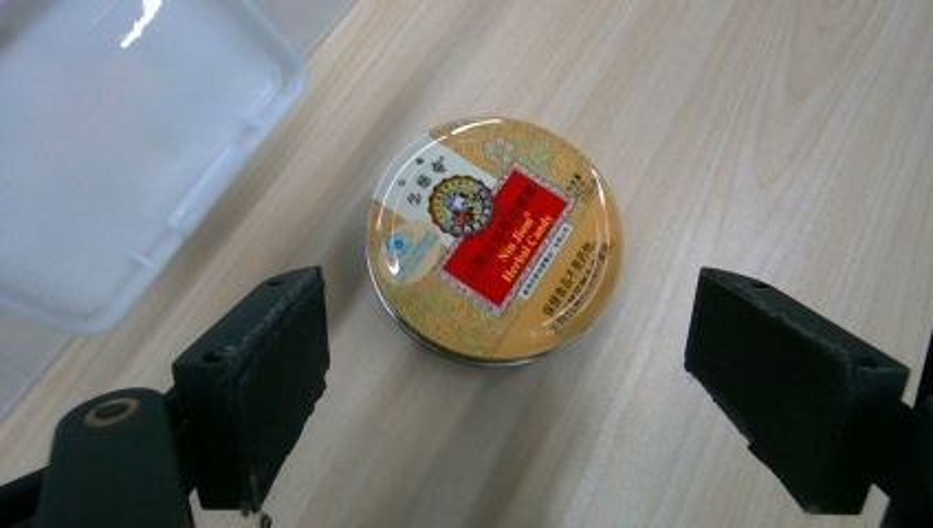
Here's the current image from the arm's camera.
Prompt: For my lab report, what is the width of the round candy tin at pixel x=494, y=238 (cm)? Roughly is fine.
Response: Around 7 centimeters, I'd say.

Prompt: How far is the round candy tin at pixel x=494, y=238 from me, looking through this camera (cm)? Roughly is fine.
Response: 13 centimeters, roughly.

